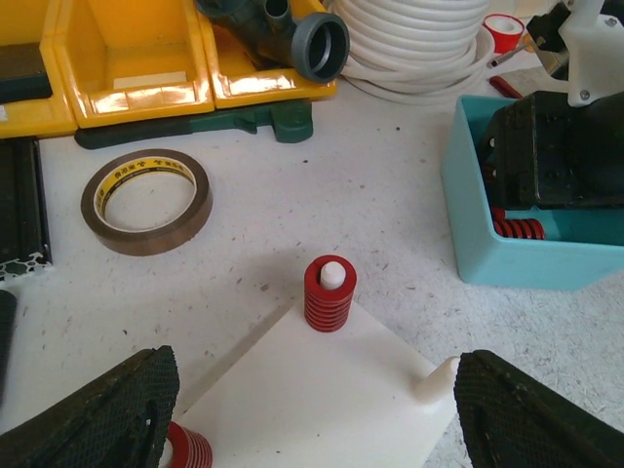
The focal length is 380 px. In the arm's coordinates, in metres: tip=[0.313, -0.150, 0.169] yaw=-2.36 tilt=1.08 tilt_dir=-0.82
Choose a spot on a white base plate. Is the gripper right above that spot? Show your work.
White base plate: pixel (292, 370)
Where the gripper would land: (309, 454)
Gap right in the picture ≈ -0.011 m
Gap up in the picture ≈ 0.047 m
Picture right, in the arm's axes = (cos(yaw), sin(yaw)) = (cos(-2.36), sin(-2.36)) = (-0.710, -0.704)
Picture up, in the arm's axes = (-sin(yaw), cos(yaw)) = (0.704, -0.710)
Move = gap right × picture right + gap up × picture up = -0.011 × (-0.710, -0.704) + 0.047 × (0.704, -0.710) = (0.041, -0.026) m
Goal = tip + move = (0.313, -0.150) + (0.041, -0.026) = (0.354, -0.176) m
Length of the move = √(0.041² + (-0.026)²) = 0.049 m
Lined up (within 0.02 m)? 0.049 ≥ 0.02, so no
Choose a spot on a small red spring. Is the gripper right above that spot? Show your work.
Small red spring: pixel (330, 294)
Where the gripper would land: (309, 454)
Gap right in the picture ≈ 0.010 m
Gap up in the picture ≈ 0.072 m
Picture right, in the arm's axes = (cos(yaw), sin(yaw)) = (cos(-2.36), sin(-2.36)) = (-0.710, -0.704)
Picture up, in the arm's axes = (-sin(yaw), cos(yaw)) = (0.704, -0.710)
Move = gap right × picture right + gap up × picture up = 0.010 × (-0.710, -0.704) + 0.072 × (0.704, -0.710) = (0.044, -0.058) m
Goal = tip + move = (0.313, -0.150) + (0.044, -0.058) = (0.357, -0.208) m
Length of the move = √(0.044² + (-0.058)²) = 0.073 m
Lined up (within 0.02 m)? 0.073 ≥ 0.02, so no
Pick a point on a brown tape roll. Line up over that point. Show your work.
Brown tape roll: pixel (146, 200)
Where the gripper would land: (309, 454)
Gap right in the picture ≈ -0.143 m
Gap up in the picture ≈ 0.188 m
Picture right, in the arm's axes = (cos(yaw), sin(yaw)) = (cos(-2.36), sin(-2.36)) = (-0.710, -0.704)
Picture up, in the arm's axes = (-sin(yaw), cos(yaw)) = (0.704, -0.710)
Move = gap right × picture right + gap up × picture up = -0.143 × (-0.710, -0.704) + 0.188 × (0.704, -0.710) = (0.234, -0.033) m
Goal = tip + move = (0.313, -0.150) + (0.234, -0.033) = (0.547, -0.183) m
Length of the move = √(0.234² + (-0.033)²) = 0.236 m
Lined up already (within 0.02 m)? 0.236 ≥ 0.02, so no
